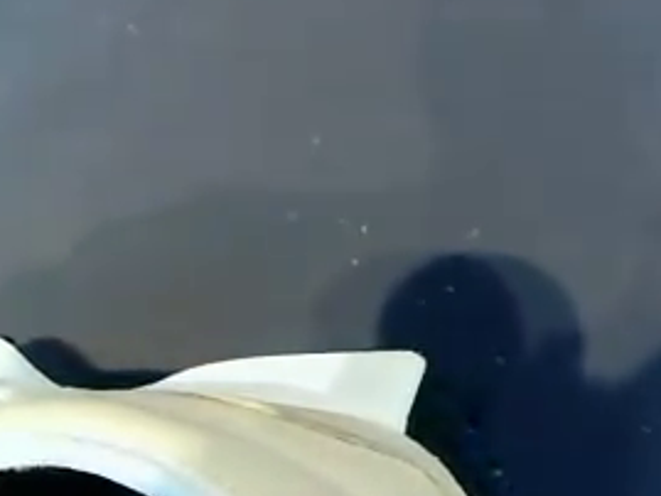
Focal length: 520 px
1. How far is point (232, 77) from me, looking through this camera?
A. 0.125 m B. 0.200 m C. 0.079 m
B
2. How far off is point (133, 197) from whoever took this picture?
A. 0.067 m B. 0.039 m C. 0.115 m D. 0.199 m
D
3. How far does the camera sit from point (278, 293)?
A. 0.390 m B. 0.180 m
B
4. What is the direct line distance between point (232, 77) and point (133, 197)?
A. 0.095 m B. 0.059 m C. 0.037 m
B
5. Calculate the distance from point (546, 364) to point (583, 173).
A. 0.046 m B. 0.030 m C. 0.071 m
C
